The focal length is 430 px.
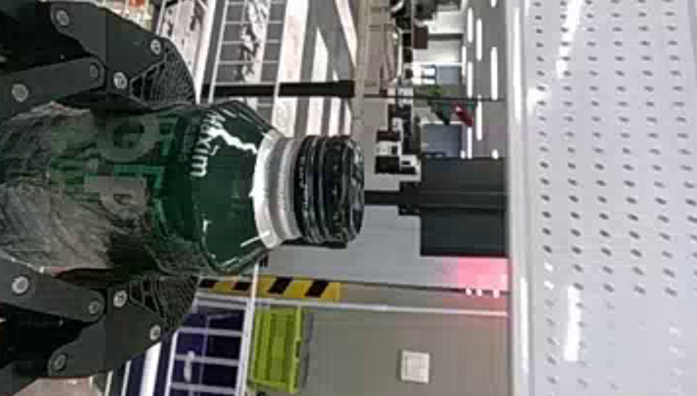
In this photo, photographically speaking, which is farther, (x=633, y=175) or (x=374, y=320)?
(x=374, y=320)

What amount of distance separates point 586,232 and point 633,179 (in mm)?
67

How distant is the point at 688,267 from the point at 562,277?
0.10 metres

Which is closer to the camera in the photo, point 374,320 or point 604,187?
point 604,187

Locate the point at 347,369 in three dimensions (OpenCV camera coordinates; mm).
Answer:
(-5, 788, 1978)

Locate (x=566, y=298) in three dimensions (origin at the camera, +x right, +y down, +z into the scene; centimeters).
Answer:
(19.3, 8.9, 37.7)

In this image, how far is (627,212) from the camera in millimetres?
385

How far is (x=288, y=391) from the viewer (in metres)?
1.70

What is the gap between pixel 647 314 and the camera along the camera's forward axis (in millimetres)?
366

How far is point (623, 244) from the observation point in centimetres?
38.0

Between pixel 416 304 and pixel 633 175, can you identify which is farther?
pixel 416 304

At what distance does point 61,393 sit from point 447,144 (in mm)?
8209

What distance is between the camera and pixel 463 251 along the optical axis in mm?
1401

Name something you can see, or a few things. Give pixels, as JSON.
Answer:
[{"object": "pale ring", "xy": [273, 189]}, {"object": "black cap", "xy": [331, 189]}]

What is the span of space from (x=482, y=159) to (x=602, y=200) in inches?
41.64

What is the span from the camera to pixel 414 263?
6.784 ft

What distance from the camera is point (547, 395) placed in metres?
0.36

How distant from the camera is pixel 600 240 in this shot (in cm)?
38.3
